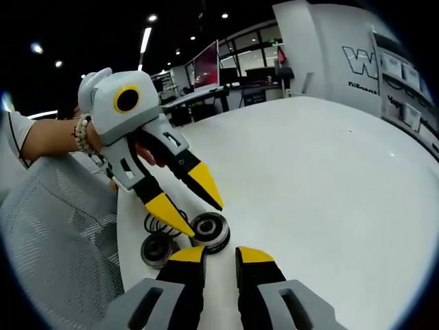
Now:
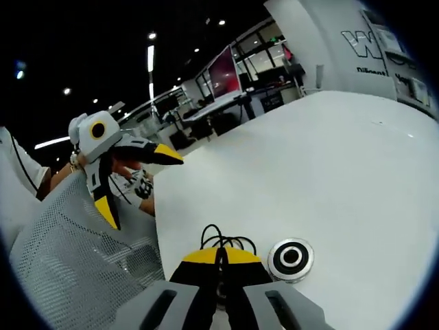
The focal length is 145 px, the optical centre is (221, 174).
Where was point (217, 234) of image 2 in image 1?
hidden
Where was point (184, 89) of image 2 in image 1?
[172, 74]
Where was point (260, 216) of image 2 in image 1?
hidden
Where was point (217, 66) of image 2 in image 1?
[202, 58]
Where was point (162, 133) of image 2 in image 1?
hidden
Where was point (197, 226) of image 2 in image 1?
hidden
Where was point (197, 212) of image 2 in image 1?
hidden
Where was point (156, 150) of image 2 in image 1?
moved
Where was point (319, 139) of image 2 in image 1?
[276, 137]
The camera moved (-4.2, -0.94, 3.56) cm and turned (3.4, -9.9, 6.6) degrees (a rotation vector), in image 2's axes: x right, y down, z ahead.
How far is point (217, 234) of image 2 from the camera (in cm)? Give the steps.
In image 1: hidden, so can't triangulate
Estimated depth ≈ 17.8 cm
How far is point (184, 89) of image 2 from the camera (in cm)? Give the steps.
In image 1: (172, 74)
Lens distortion: too large to triangulate
Estimated depth ≈ 385.7 cm
